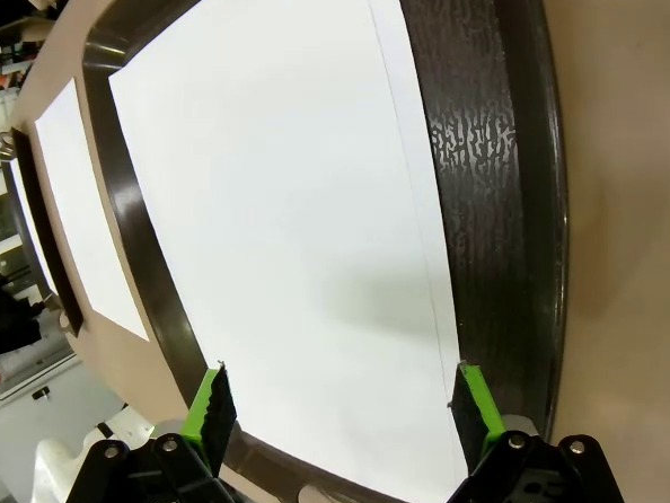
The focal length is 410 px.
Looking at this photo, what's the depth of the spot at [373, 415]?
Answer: ~20.9 cm.
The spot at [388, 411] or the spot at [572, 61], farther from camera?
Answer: The spot at [388, 411].
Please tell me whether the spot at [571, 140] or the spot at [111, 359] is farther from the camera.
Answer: The spot at [111, 359].
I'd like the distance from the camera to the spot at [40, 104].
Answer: ~42.3 cm.
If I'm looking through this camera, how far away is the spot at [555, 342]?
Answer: ~13.0 cm.
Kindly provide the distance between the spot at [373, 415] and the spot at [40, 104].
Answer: ~55.7 cm.
